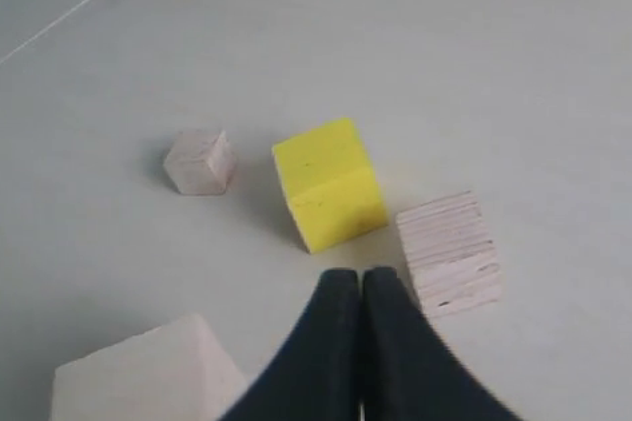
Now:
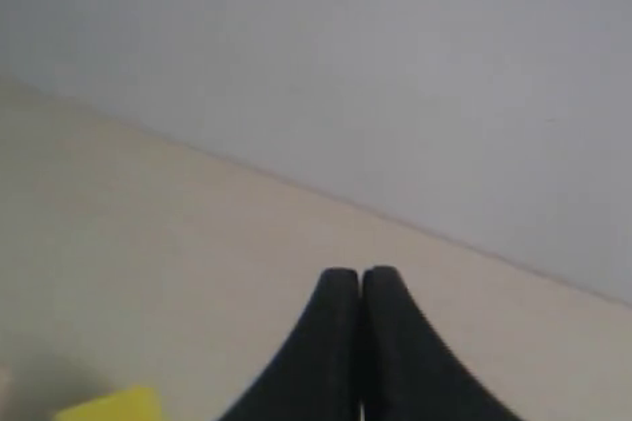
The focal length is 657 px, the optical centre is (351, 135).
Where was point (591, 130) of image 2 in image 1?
out of view
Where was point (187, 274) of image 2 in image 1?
[366, 55]
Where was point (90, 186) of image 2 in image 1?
[264, 5]
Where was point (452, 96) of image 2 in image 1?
out of view
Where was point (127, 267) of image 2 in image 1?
[311, 58]
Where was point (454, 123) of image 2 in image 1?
out of view
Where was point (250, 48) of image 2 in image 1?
out of view
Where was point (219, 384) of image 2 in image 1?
[414, 128]
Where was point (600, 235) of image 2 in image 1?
out of view
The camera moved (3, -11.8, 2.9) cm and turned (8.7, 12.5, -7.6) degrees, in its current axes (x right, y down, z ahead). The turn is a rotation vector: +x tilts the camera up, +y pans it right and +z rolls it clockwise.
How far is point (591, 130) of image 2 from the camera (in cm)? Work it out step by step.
In image 1: out of view, so can't triangulate
Depth by eye ≈ 50.7 cm
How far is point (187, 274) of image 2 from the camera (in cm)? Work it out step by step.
In image 1: (366, 55)
Lens distortion: small
Corrected for the turn = (366, 55) rotated by (-8.7, -12.5, 7.6) degrees = (226, 148)
Shift in y = 148 - 274 = -126 px
Pixels from centre = 148 - 135 = 13 px
Depth = (focal length * move down - pixels from centre * move ahead) / shift = (657 * (-11.8) - 13 * 2.9) / (-126) = (-7752.6 - 37.7) / (-126) = -7790.3 / (-126) = 61.8 cm
